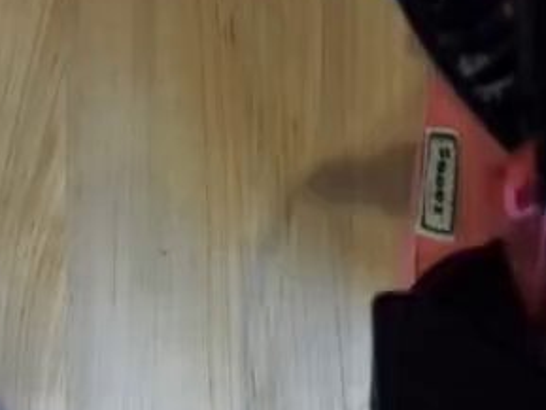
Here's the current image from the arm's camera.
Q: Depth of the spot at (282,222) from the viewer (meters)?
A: ~0.295 meters
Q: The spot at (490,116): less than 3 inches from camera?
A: No
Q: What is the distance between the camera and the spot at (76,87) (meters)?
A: ~0.332 meters
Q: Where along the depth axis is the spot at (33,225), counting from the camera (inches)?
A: ~13.4 inches
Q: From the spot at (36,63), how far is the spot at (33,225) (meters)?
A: ~0.076 meters
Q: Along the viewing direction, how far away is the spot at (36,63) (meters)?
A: ~0.341 meters
